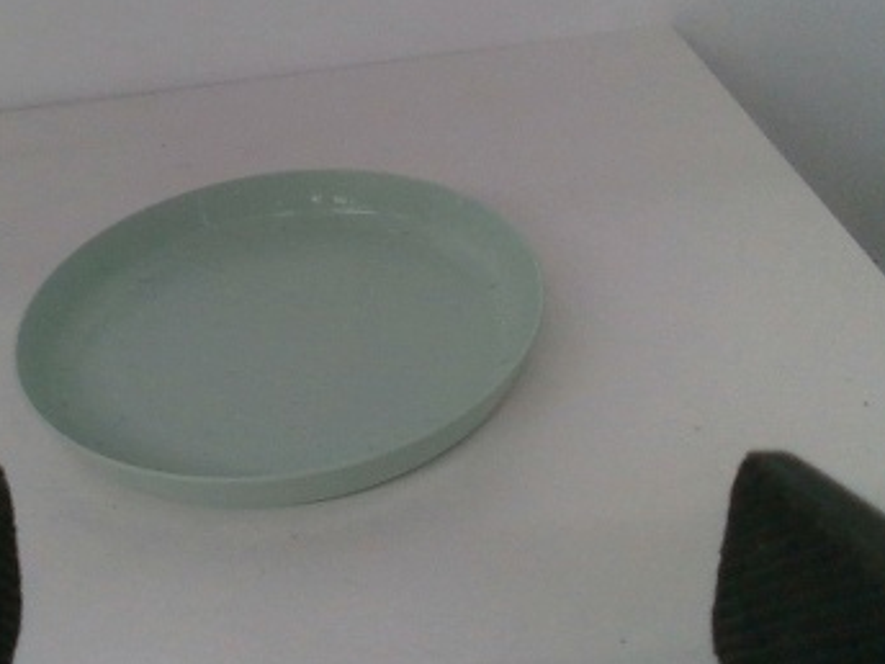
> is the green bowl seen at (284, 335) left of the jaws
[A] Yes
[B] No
A
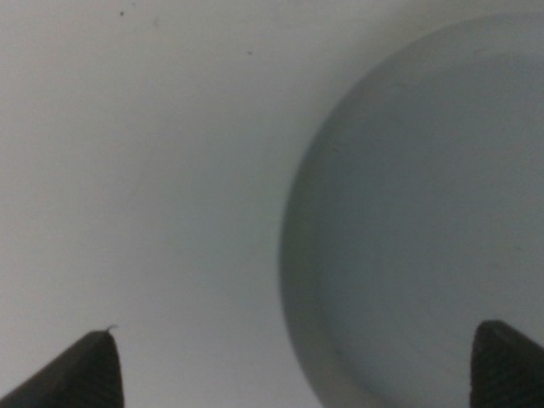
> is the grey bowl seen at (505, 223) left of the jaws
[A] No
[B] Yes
A
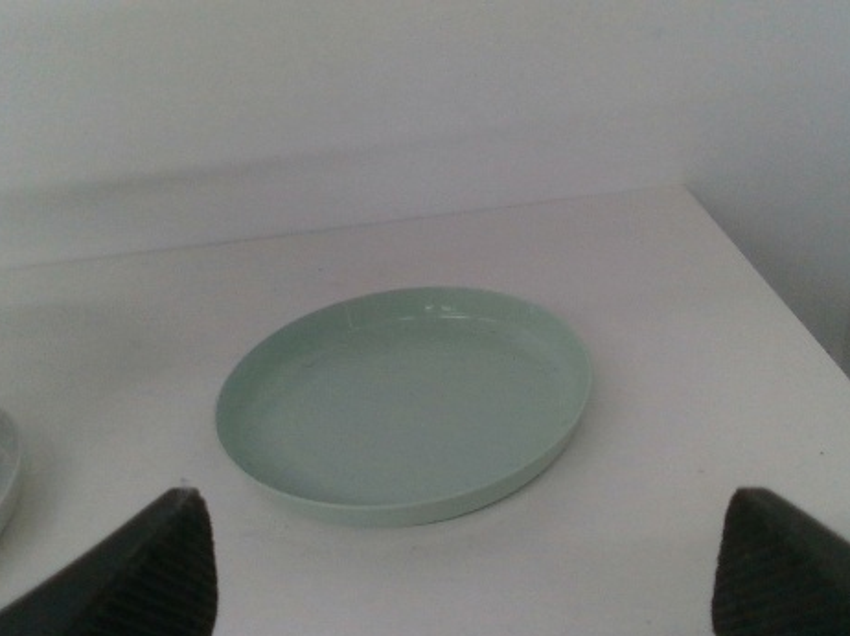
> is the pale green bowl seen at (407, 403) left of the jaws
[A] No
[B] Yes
B
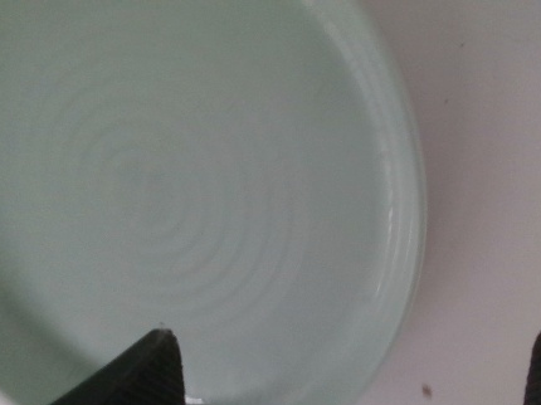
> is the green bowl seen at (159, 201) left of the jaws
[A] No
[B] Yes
B
